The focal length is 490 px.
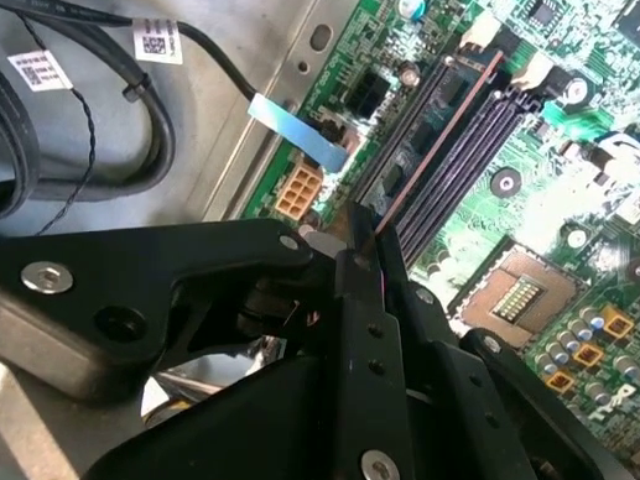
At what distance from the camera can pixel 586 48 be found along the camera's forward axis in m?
0.161

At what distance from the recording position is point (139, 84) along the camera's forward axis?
0.170 metres

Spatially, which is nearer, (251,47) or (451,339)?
(451,339)

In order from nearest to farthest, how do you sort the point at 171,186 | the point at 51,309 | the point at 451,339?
the point at 51,309 < the point at 451,339 < the point at 171,186

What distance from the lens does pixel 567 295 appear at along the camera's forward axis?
20.1 cm

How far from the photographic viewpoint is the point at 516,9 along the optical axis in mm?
156

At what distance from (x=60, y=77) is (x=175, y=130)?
40 millimetres

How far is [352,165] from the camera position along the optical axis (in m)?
0.175

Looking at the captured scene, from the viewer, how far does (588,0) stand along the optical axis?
0.154m

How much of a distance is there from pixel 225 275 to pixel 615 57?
0.152m

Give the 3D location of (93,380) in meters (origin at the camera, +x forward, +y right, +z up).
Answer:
(0.067, -0.030, -0.019)

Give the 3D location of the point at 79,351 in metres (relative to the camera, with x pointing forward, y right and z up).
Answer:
(0.066, -0.032, -0.015)

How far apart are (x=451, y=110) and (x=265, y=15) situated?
7.2 cm

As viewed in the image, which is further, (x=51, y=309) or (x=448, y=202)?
(x=448, y=202)

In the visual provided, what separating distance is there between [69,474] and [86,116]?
6.12 inches

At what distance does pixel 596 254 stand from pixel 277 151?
0.442ft

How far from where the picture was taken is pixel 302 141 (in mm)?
157

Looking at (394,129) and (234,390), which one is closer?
(234,390)

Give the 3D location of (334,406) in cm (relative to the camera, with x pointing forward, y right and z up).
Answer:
(7.1, 0.2, -2.4)

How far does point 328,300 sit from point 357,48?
0.304 ft

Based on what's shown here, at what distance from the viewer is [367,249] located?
0.137 m

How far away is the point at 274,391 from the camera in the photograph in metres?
0.078

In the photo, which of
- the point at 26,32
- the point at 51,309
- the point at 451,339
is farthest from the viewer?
the point at 26,32
